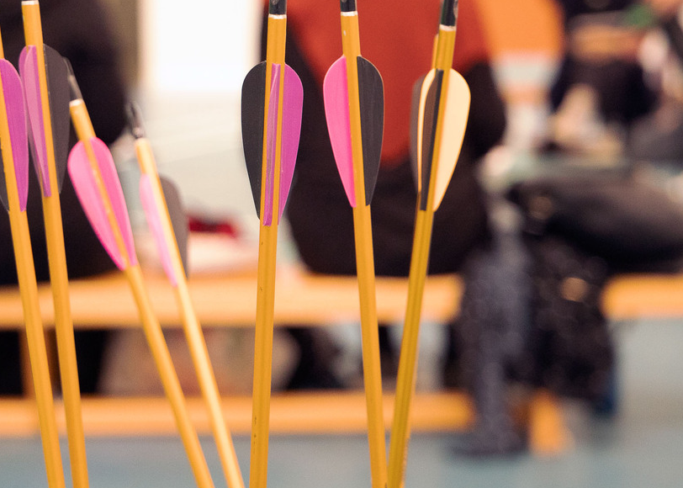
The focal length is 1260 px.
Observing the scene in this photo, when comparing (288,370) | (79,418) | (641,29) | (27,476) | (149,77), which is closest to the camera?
(79,418)

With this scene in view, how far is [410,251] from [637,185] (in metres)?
0.45

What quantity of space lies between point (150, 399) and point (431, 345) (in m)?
0.73

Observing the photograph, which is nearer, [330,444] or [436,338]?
[330,444]

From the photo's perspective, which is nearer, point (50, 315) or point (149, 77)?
point (50, 315)

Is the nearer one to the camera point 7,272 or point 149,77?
point 7,272

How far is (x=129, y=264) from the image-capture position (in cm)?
80

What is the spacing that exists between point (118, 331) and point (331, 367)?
0.42 meters

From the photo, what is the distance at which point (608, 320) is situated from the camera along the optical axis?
7.09 ft

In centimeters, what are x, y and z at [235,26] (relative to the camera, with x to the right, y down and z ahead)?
(-82, -168, 968)

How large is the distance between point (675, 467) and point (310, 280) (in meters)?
0.67

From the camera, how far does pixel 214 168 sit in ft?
17.9

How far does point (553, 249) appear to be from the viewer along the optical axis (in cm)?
219

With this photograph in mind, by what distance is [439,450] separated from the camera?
7.01ft

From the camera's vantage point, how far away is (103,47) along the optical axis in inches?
85.0

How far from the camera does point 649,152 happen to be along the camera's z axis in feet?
18.5

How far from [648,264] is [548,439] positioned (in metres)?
0.36

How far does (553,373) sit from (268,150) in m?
1.53

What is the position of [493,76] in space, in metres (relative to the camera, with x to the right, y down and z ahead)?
(0.25, -0.28, 2.11)

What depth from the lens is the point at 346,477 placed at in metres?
2.01

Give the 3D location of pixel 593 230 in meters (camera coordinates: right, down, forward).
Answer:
(0.43, -0.02, 2.20)

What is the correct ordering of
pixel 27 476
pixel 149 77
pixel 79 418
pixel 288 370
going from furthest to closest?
1. pixel 149 77
2. pixel 288 370
3. pixel 27 476
4. pixel 79 418

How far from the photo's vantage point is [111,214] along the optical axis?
81 centimetres
